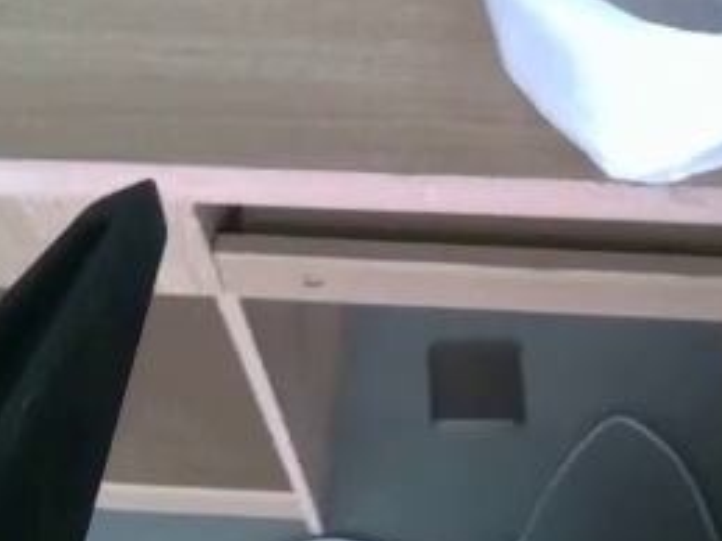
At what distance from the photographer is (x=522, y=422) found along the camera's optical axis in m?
1.055

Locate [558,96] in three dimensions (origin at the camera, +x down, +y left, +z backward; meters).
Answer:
(-0.068, -0.079, -0.363)

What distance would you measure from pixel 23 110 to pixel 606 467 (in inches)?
30.62

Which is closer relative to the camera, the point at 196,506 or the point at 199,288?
the point at 199,288

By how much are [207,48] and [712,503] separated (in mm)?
788

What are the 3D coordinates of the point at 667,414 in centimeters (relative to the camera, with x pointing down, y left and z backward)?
(16.7, -35.3, -105.1)

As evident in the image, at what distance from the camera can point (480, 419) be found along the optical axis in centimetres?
106.1

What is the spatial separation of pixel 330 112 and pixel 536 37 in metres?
0.118

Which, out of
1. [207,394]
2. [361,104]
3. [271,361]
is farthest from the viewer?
[207,394]

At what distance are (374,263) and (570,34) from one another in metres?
0.200

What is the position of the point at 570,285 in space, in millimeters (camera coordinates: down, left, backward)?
(9, -114, -500)

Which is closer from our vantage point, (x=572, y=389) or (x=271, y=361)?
(x=271, y=361)

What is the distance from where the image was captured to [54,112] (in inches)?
17.42

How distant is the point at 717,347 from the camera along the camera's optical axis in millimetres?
1096

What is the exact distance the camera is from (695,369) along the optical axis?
3.546 ft

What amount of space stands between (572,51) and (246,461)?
0.681 meters

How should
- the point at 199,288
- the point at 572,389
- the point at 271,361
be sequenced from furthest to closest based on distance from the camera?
1. the point at 572,389
2. the point at 271,361
3. the point at 199,288

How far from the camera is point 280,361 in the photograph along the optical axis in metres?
0.727

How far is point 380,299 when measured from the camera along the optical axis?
0.532m

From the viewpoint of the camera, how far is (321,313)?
0.933 meters

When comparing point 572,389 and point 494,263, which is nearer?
point 494,263

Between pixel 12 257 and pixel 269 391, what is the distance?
0.230 meters

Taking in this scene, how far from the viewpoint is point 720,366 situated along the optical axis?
1079 mm
